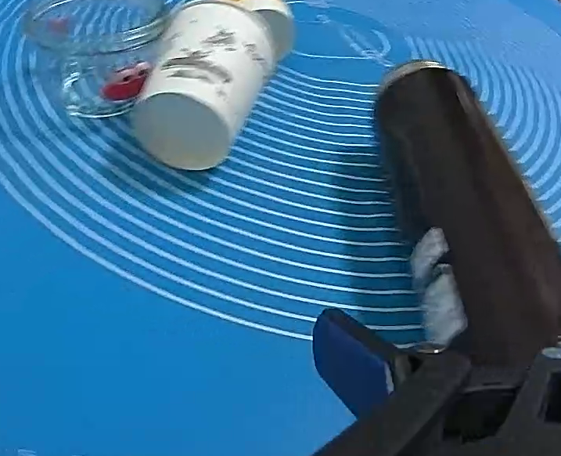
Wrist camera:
1. At which pixel can you see a tall dark brown flask cup, and how far away, in centimeters?
(478, 205), 23.2 centimeters
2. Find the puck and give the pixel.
not in this picture
3. If you measured from the camera, how much farther would the point at (498, 45) be than the blue mat at (67, 354)? Give it in centimeters. Leave out the unit.
27.5
4. Based on this photo, what's the distance between the point at (75, 93) and the point at (73, 385)? Give it in centimeters. Leave out the unit.
19.6
5. What depth does the camera see the point at (163, 213) at? Give it in centimeters. Leave out the unit.
28.2
